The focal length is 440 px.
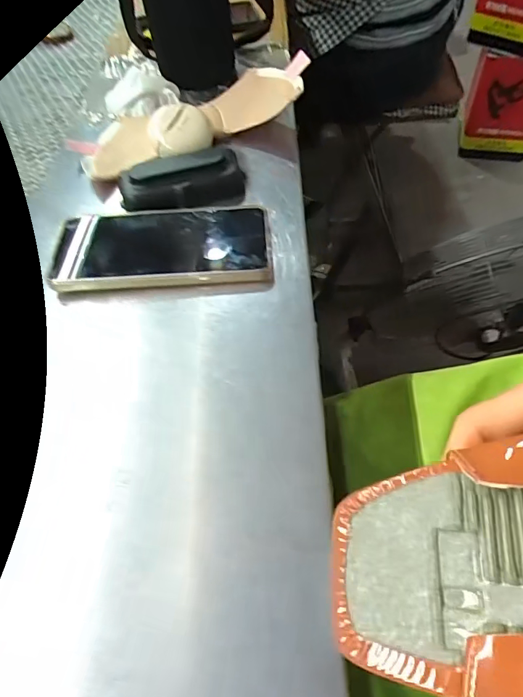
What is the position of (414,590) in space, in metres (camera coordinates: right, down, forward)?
(0.055, 0.087, 0.157)

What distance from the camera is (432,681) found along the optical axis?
144 mm

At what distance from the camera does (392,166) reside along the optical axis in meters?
1.662

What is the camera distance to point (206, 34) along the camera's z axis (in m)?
0.501

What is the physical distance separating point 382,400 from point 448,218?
153.4cm

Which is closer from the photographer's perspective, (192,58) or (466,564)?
(466,564)

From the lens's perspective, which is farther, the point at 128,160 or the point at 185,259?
the point at 128,160

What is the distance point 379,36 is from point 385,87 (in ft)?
0.497

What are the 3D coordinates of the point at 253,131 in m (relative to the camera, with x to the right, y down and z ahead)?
(-0.008, -0.207, 0.417)

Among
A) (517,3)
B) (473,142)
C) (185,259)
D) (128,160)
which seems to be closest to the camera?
(185,259)

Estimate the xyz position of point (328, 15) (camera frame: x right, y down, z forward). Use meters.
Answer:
(0.099, -0.492, 0.644)

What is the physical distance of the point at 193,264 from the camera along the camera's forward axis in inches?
12.45

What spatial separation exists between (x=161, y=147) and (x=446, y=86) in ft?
2.144

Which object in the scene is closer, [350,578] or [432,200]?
[350,578]

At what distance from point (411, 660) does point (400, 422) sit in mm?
245

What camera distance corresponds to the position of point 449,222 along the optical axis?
67.38 inches

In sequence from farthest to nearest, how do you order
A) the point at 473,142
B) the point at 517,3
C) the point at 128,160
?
the point at 473,142
the point at 517,3
the point at 128,160

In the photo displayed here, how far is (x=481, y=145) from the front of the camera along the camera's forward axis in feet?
5.238

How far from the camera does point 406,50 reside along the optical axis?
0.711 meters

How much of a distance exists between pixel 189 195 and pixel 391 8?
1.708 ft

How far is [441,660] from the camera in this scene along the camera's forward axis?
14.5 centimetres

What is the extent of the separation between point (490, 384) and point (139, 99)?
428 mm

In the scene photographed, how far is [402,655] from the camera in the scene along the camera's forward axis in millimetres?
150
